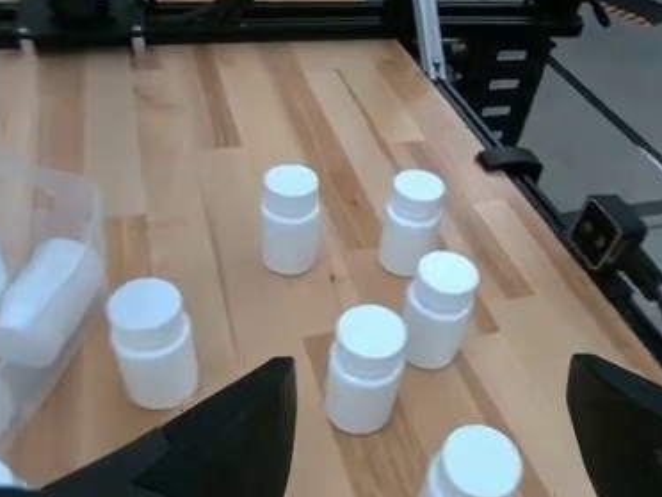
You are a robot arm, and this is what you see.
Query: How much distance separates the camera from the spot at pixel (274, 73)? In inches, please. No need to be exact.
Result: Estimated at 26 inches.
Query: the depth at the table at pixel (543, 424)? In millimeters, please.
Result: Estimated at 334 millimeters.
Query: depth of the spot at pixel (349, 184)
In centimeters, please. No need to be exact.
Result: About 51 centimeters.
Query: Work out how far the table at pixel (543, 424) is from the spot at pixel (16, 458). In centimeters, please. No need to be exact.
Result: The distance is about 29 centimeters.
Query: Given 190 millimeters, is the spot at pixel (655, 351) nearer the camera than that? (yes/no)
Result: no
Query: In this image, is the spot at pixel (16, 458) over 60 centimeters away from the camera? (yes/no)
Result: no
